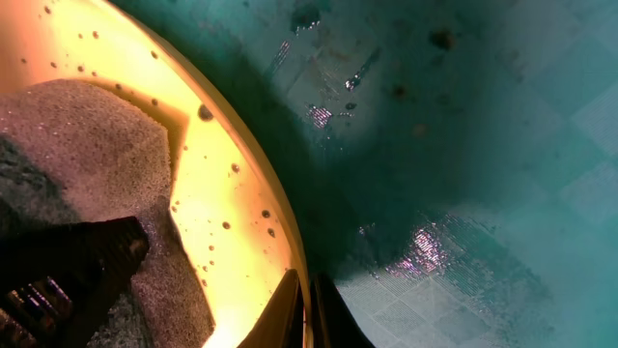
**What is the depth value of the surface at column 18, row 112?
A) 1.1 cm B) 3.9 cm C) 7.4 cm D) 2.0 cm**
C)

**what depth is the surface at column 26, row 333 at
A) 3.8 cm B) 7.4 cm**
B)

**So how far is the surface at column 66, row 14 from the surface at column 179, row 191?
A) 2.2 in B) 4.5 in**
A)

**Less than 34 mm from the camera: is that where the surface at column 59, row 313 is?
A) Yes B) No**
B)

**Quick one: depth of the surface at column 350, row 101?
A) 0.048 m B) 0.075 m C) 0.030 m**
B)

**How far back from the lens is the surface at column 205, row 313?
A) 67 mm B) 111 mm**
B)

